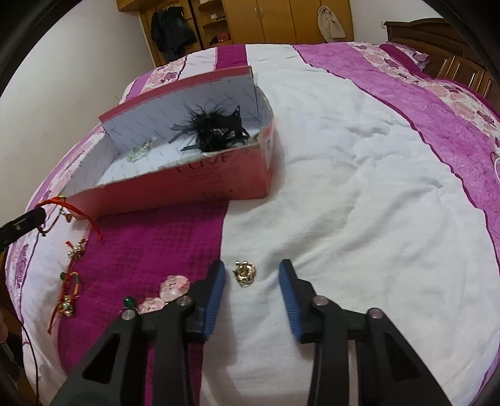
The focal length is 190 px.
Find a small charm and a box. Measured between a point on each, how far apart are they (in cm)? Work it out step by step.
Small charm: pixel (245, 272), depth ≈ 11.5 cm
Box: pixel (106, 184), depth ≈ 13.5 cm
Difference in the image plane ≈ 14.2 cm
Depth difference = 13.5 - 11.5 = 2.0 cm
Total distance = sqrt(difference in the image plane^2 + depth difference^2) = sqrt(14.2^2 + 2.0^2) = 14.3 cm
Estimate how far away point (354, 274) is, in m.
0.100
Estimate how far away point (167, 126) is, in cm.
25.9
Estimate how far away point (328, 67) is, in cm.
55.8
